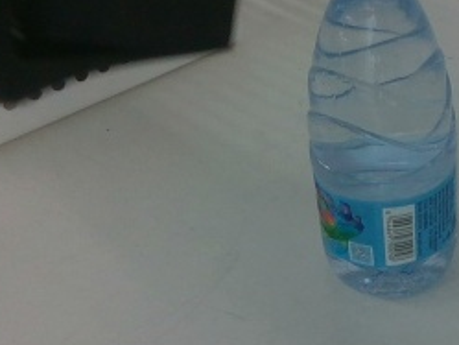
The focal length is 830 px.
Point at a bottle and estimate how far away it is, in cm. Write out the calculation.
Location: (378, 83)
Edges: (309, 113), (451, 104)
Span in the image = √((451 - 309)² + (113 - 104)²) = 142 px
Real span ≈ 5.7 cm
Distance = focal length × real span / span in the image = 830 × 5.7 / 142 = 33.3 cm
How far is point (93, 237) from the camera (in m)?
0.452
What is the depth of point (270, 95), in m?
0.555
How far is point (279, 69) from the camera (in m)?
0.581
